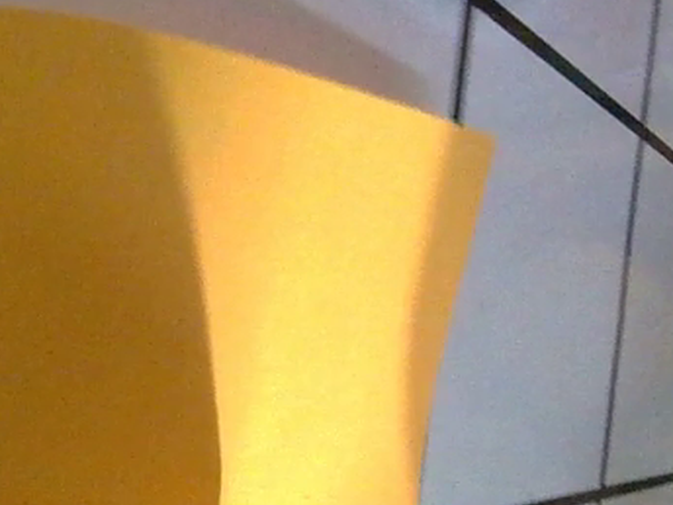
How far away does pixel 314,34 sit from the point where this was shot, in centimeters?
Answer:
11.4 cm.
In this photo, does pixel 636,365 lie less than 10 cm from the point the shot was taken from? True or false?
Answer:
False.
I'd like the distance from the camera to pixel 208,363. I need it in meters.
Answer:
0.088 m.
